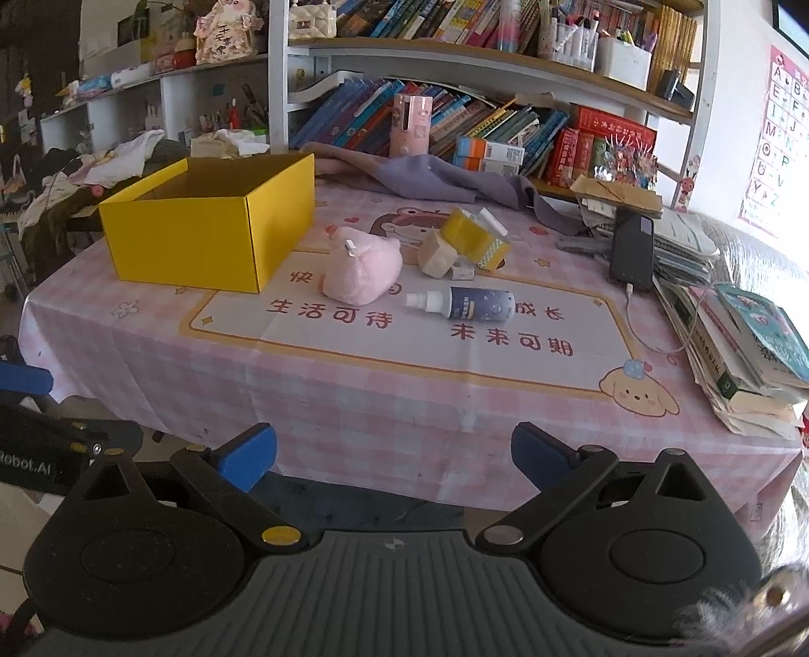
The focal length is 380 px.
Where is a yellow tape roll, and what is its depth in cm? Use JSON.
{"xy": [474, 237], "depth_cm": 44.7}
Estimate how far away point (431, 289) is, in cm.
44.8
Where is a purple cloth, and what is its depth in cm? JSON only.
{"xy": [434, 178], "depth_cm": 68.2}
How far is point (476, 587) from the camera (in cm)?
4.5
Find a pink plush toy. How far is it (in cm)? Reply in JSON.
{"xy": [362, 269], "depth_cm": 36.8}
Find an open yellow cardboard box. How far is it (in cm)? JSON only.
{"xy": [211, 227], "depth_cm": 36.2}
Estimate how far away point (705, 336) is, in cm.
36.9
